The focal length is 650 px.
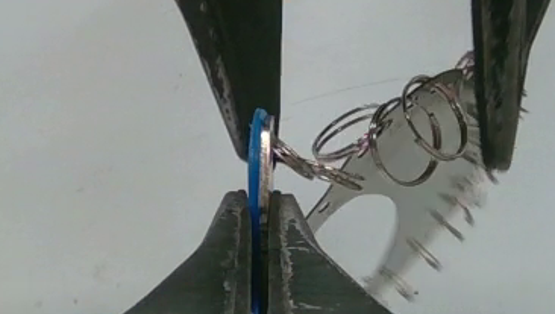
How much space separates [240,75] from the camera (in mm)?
147

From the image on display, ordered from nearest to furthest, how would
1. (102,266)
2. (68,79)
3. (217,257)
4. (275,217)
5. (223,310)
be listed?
(223,310), (217,257), (275,217), (102,266), (68,79)

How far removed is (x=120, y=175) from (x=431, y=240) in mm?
304

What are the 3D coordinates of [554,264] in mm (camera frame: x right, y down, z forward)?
(161, 62, 384)

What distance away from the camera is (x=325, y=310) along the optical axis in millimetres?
83

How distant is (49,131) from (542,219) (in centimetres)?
49.4

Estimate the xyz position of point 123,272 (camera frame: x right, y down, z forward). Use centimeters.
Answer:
(-13.4, 9.9, 56.9)

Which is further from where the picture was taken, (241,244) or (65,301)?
(65,301)

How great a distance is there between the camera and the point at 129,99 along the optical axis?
0.62m

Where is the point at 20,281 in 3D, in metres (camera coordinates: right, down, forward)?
(-0.253, 0.122, 0.643)

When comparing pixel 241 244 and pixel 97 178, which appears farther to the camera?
pixel 97 178

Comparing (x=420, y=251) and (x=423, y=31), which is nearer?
(x=420, y=251)

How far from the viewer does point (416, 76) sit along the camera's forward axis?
0.47 m

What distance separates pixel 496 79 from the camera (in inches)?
4.96

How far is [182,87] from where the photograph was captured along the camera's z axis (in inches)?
23.13

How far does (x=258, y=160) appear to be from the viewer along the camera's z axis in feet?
0.46

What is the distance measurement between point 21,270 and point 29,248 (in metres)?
0.02

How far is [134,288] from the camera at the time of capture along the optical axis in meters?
0.56

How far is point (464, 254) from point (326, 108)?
152 mm

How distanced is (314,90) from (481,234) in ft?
0.56

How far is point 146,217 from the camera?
22.49 inches

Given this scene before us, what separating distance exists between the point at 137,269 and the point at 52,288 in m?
0.11

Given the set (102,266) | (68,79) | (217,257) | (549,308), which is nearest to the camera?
(217,257)
